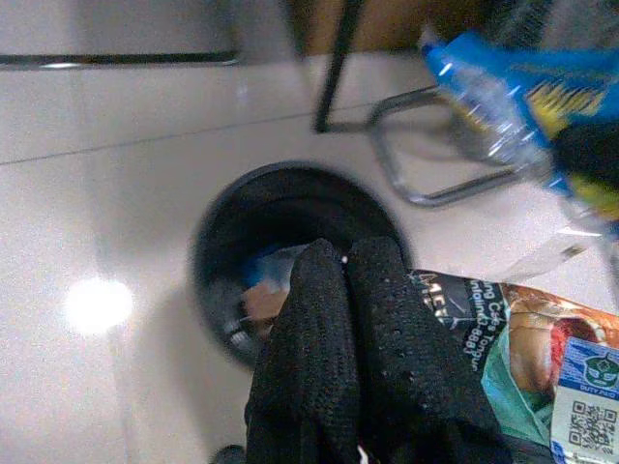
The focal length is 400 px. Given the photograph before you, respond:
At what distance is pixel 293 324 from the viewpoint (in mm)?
66

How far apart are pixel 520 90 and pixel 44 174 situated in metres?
0.745

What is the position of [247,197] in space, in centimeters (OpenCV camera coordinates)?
(-7.8, -4.2, 47.8)

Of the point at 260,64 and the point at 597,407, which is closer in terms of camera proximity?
the point at 597,407

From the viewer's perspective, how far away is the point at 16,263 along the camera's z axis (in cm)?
62.4

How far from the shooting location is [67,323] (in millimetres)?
613

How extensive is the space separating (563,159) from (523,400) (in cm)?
10.6

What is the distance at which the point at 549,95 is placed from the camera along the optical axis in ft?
0.522

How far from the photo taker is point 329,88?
27.39 inches

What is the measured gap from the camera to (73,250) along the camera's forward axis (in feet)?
2.115

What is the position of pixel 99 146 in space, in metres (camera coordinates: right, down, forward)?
(-0.380, -0.153, 0.703)

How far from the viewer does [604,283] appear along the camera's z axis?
2.685ft

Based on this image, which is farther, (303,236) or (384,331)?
(303,236)

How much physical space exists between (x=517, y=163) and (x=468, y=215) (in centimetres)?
68.1

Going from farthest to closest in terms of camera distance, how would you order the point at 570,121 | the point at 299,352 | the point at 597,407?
the point at 570,121 → the point at 597,407 → the point at 299,352

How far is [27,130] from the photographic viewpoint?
68.6cm

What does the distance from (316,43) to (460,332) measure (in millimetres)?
836
